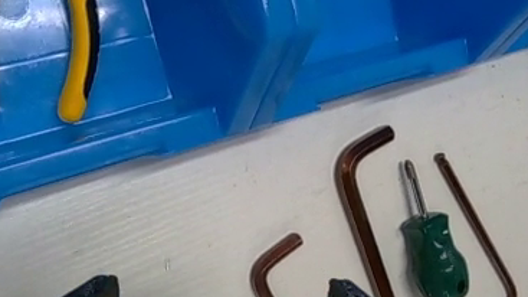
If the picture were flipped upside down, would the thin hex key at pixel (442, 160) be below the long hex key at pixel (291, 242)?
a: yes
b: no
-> a
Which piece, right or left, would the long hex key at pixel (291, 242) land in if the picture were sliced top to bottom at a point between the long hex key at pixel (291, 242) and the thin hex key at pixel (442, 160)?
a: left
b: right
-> a
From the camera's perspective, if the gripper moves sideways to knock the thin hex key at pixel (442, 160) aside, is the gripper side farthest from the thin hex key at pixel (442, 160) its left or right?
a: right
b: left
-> b
